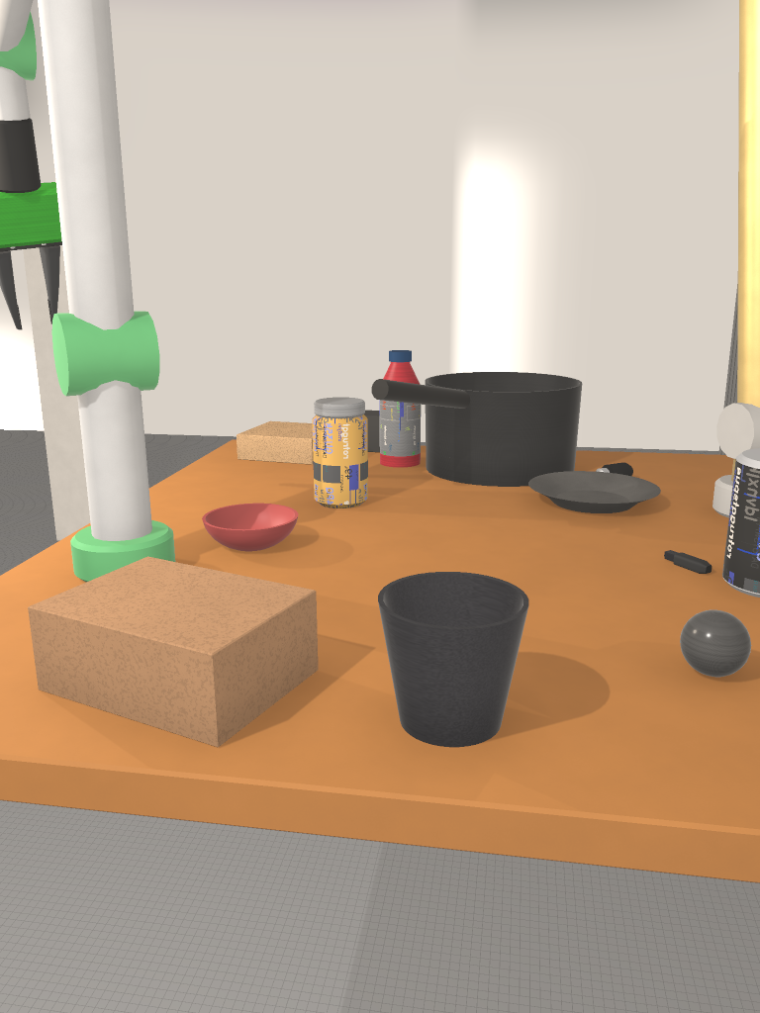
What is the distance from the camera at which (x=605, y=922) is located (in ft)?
4.783

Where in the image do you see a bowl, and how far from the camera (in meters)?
[250,520], 0.834 meters

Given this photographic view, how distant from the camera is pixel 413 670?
1.480 feet

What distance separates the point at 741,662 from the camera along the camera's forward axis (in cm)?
52.5

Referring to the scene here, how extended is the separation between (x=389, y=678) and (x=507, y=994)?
3.387 ft

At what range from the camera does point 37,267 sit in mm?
3190

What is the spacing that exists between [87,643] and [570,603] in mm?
364

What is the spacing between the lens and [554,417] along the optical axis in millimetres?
1001

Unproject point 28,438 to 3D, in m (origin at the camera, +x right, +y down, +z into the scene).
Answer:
(-2.369, -0.456, 5.620)

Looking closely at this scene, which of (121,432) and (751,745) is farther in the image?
(121,432)

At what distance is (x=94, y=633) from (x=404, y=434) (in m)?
0.664

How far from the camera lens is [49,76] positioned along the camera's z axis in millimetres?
610

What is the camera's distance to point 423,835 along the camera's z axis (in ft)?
1.395

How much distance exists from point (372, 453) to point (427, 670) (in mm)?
768

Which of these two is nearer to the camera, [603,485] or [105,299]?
[105,299]

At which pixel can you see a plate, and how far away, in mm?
(594,491), 975 mm

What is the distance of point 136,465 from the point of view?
69.8cm

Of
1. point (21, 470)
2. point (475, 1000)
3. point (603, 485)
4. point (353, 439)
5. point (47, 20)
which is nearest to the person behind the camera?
point (47, 20)

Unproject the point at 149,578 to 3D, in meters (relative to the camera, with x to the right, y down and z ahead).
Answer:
(-0.154, 0.048, 0.557)
